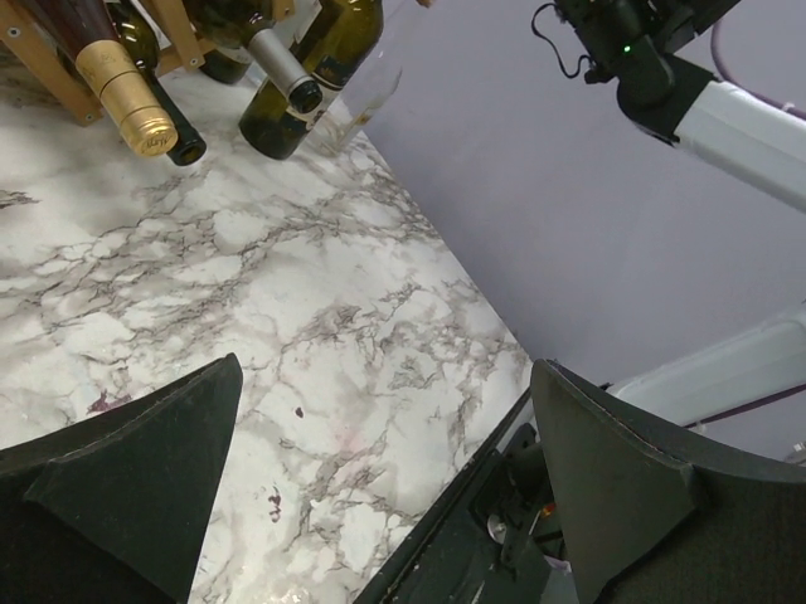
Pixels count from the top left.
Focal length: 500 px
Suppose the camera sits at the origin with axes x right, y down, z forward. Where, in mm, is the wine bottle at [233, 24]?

(-144, -235, 405)

